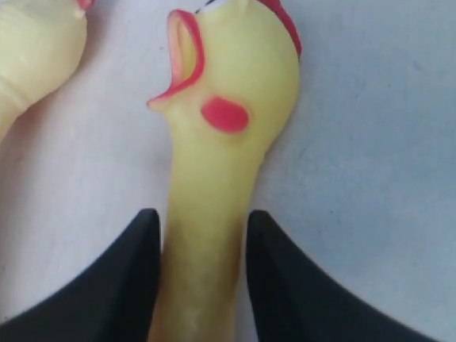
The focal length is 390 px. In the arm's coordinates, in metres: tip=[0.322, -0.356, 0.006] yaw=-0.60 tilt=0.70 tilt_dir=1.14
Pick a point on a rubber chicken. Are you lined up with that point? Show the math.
Rubber chicken: at (229, 100)
Spot straight below the gripper: (206, 238)
Gap right in the picture ~ 0.009 m
Gap up in the picture ~ 0.038 m
Picture right, in the arm's axes = (cos(yaw), sin(yaw)) = (cos(-0.60), sin(-0.60)) = (0.825, -0.565)
Picture up, in the arm's axes = (-sin(yaw), cos(yaw)) = (0.565, 0.825)
Move = gap right * picture right + gap up * picture up = 0.009 * (0.825, -0.565) + 0.038 * (0.565, 0.825) = (0.029, 0.026) m
Goal = tip + move = (0.322, -0.356) + (0.029, 0.026) = (0.351, -0.330) m
Length of the move = sqrt(0.029**2 + 0.026**2) = 0.039 m
Lined up (within 0.02 m)? 0.039 >= 0.02, so no
